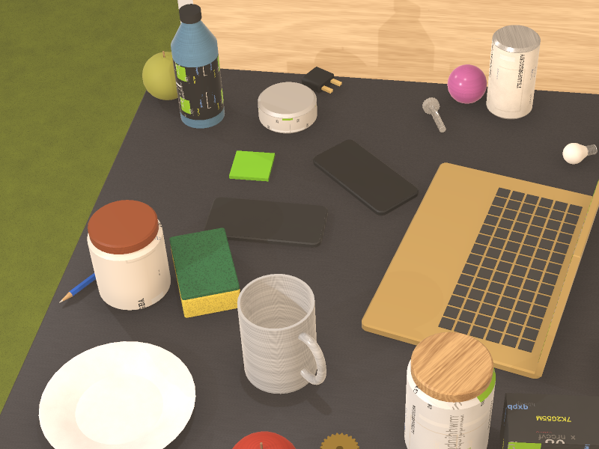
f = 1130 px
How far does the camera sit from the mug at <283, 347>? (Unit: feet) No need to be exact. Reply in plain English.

The mug at <283, 347> appears at a camera distance of 4ft.

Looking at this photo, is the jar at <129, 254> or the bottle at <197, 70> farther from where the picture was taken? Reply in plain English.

When the jar at <129, 254> and the bottle at <197, 70> are compared by camera distance, the farther is the bottle.

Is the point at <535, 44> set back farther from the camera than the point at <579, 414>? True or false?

True

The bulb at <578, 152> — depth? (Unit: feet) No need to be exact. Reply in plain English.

The bulb at <578, 152> has a depth from the camera of 5ft.

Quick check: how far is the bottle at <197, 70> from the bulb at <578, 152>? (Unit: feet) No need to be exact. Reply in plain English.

The real-world distance between the bottle at <197, 70> and the bulb at <578, 152> is approximately 2ft.

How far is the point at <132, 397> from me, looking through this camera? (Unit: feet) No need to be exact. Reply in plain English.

The z-distance from the camera to the point at <132, 397> is 4ft.

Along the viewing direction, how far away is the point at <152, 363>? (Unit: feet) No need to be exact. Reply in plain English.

The camera is separated from the point at <152, 363> by 4ft.

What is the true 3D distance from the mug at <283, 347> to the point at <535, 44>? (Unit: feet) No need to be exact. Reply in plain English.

The direct distance between the mug at <283, 347> and the point at <535, 44> works out to 2ft.

